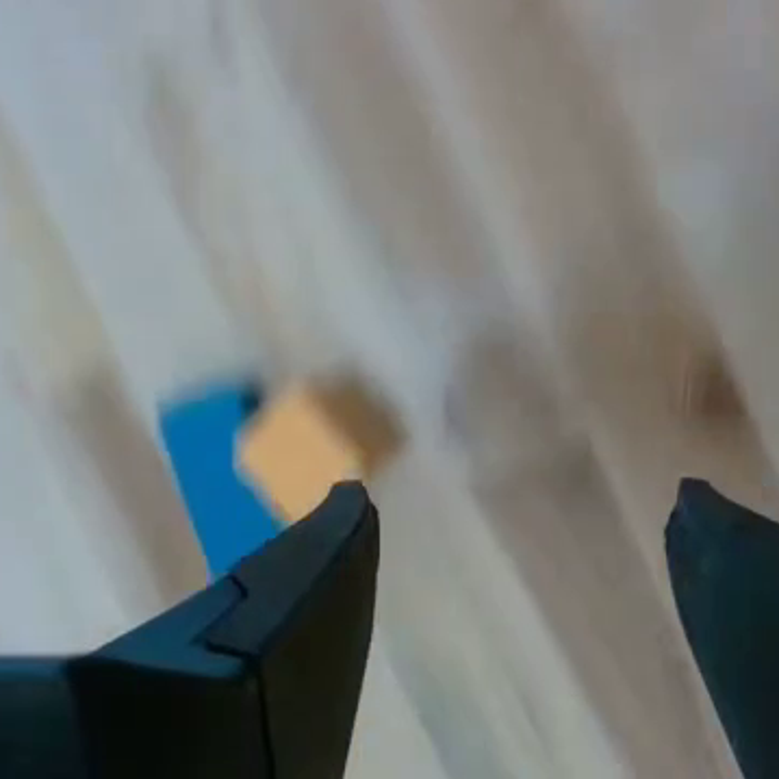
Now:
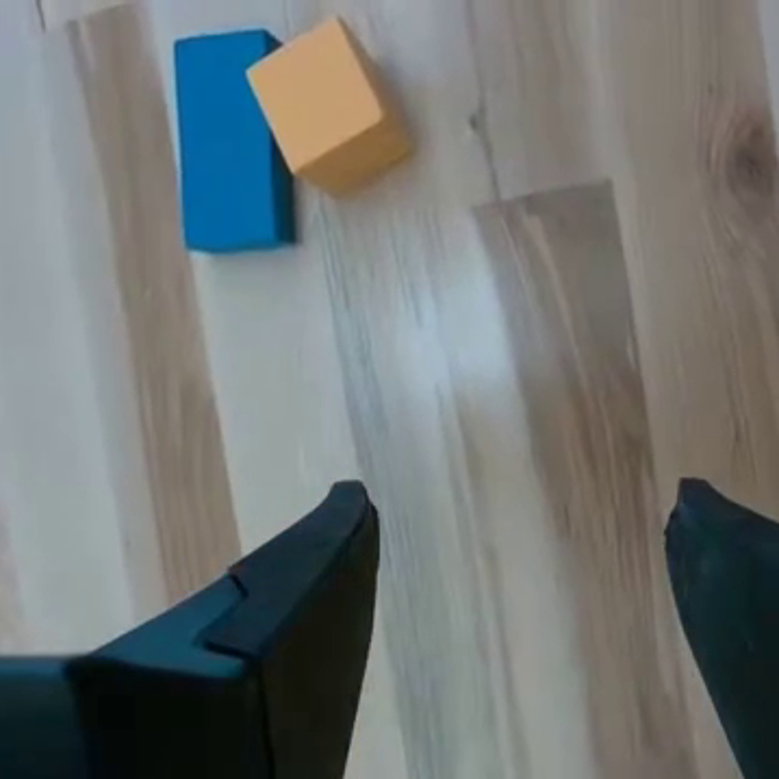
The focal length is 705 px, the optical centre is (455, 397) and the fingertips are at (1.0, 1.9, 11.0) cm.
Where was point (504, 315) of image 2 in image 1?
[513, 563]
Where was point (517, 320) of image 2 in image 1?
[525, 563]
